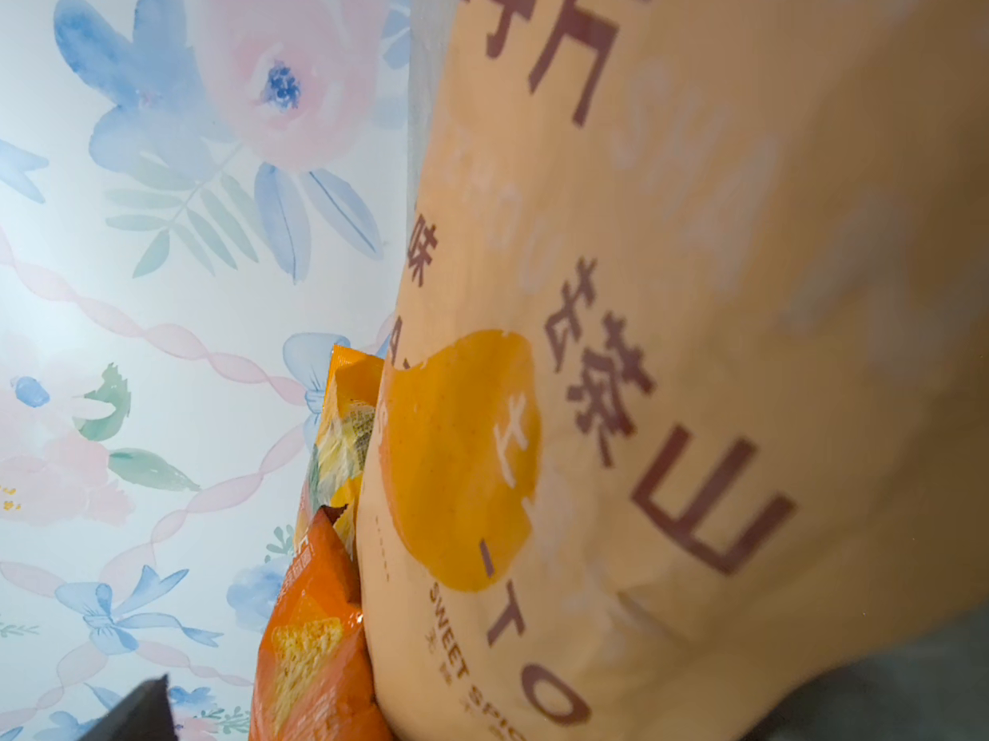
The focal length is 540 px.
Q1. Find: distance between gripper tips and the orange packet at [323, 715].
A1. ~3 inches

